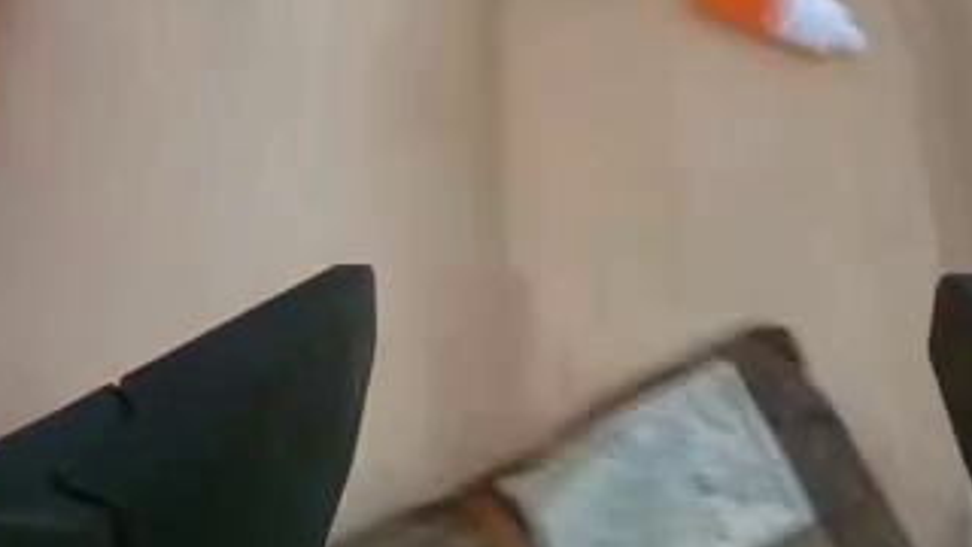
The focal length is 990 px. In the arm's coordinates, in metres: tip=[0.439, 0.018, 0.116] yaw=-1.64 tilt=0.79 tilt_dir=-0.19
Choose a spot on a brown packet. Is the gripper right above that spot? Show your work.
Brown packet: pixel (666, 496)
Spot straight below the gripper: (559, 449)
Error right in the image ≈ 0.025 m
Error up in the image ≈ -0.010 m
Image right, in the arm's axes = (cos(yaw), sin(yaw)) = (cos(-1.64), sin(-1.64)) = (-0.069, -0.998)
Image up, in the arm's axes = (-sin(yaw), cos(yaw)) = (0.998, -0.069)
Move = error right × image right + error up × image up = 0.025 × (-0.069, -0.998) + (-0.010) × (0.998, -0.069) = (-0.012, -0.024) m
Goal = tip + move = (0.439, 0.018) + (-0.012, -0.024) = (0.427, -0.006) m
Distance to move = √((-0.012)² + (-0.024)²) = 0.027 m
Lined up (within 0.02 m)? 0.027 ≥ 0.02, so no
